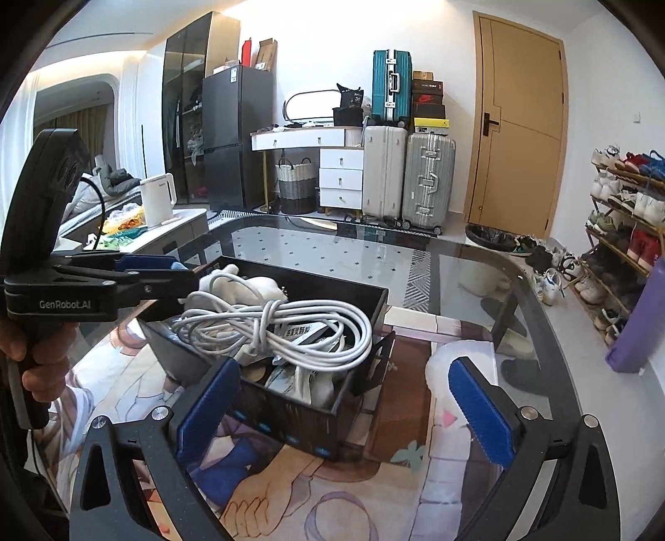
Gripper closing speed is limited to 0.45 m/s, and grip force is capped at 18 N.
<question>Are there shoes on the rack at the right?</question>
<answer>Yes, several pairs.</answer>
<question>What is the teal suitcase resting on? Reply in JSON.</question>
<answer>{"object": "teal suitcase", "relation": "on", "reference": "silver suitcase"}</answer>
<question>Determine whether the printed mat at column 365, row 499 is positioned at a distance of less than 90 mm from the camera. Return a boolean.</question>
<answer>false</answer>
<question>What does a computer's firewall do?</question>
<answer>Filters network traffic</answer>
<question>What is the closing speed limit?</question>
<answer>0.45 m/s</answer>
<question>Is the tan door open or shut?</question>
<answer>The tan door is shut.</answer>
